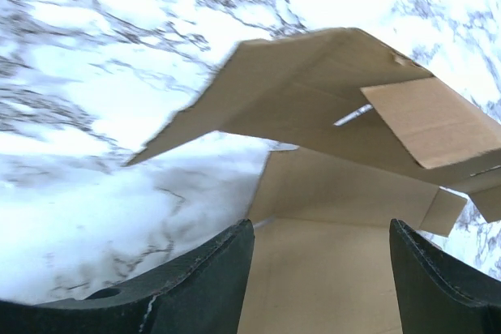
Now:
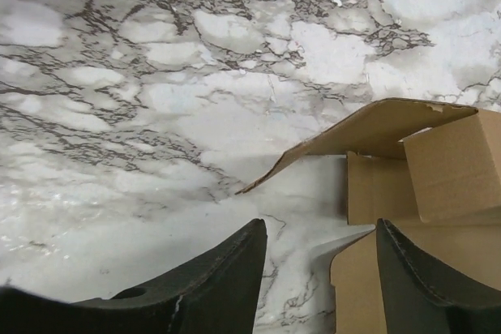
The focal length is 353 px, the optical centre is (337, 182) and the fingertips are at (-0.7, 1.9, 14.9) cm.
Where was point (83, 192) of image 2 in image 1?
out of view
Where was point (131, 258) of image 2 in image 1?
out of view
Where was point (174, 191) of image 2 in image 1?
[57, 157]
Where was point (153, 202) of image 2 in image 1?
[31, 166]
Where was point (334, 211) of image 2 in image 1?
[236, 190]
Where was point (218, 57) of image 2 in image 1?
[116, 29]
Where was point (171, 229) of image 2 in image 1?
[53, 195]
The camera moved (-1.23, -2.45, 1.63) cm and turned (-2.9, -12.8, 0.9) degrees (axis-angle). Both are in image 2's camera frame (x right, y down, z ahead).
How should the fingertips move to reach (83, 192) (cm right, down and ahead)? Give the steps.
Same point in image 1: out of view, so can't triangulate
Depth: about 16.3 cm
Right of the camera: about -11.9 cm
Down from the camera: about 0.5 cm
Offset = (right, down, depth) - fingertips = (-11.9, 0.5, 16.3) - (-0.7, 1.9, 14.9) = (-11.2, -1.4, 1.4) cm
Between the fingers? no
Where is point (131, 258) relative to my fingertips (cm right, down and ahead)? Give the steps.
Same point in image 1: out of view, so can't triangulate
Depth: about 17.0 cm
Right of the camera = (x - centre x) * depth / focal length = (131 - 337) * 17.0 / 353 = -9.9 cm
Down from the camera = (y - centre y) * depth / focal length = (258 - 182) * 17.0 / 353 = 3.7 cm
Offset = (right, down, depth) - fingertips = (-9.9, 3.7, 17.0) - (-0.7, 1.9, 14.9) = (-9.2, 1.8, 2.1) cm
Between the fingers? no
